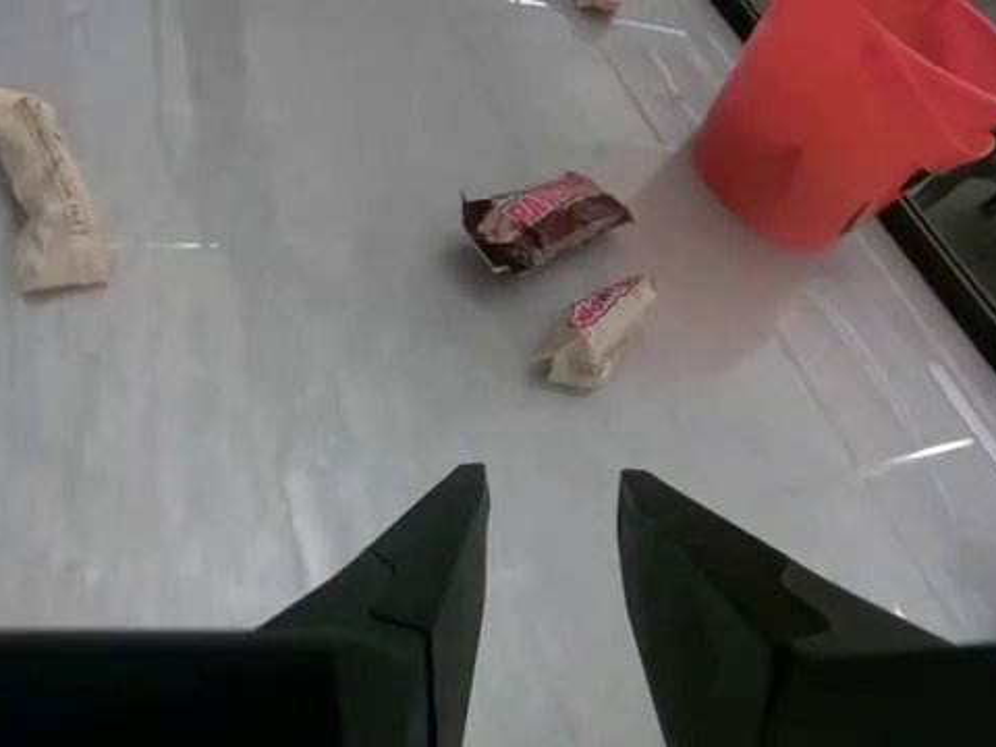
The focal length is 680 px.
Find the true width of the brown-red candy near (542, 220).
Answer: approximately 3 cm
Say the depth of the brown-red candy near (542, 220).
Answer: approximately 27 cm
